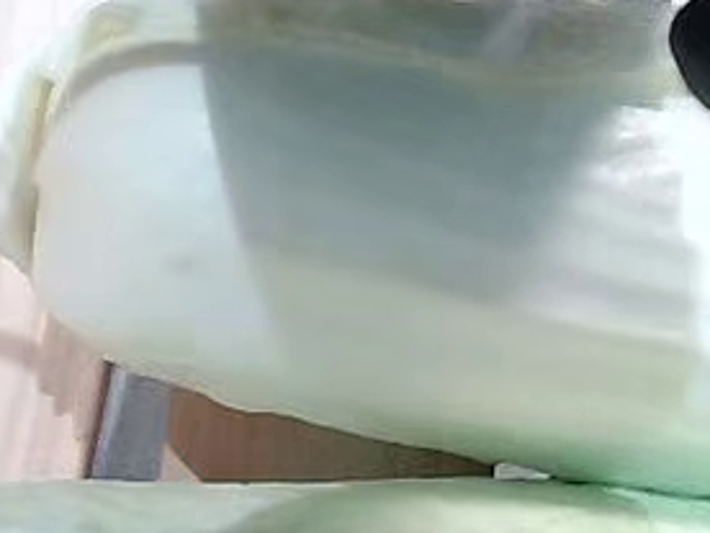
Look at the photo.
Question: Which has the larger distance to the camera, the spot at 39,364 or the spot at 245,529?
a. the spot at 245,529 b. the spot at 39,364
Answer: b.

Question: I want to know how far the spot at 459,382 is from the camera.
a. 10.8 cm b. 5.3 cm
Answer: a.

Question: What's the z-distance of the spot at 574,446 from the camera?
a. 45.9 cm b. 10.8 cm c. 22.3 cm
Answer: b.

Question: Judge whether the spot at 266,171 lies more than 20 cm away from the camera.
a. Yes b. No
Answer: b.

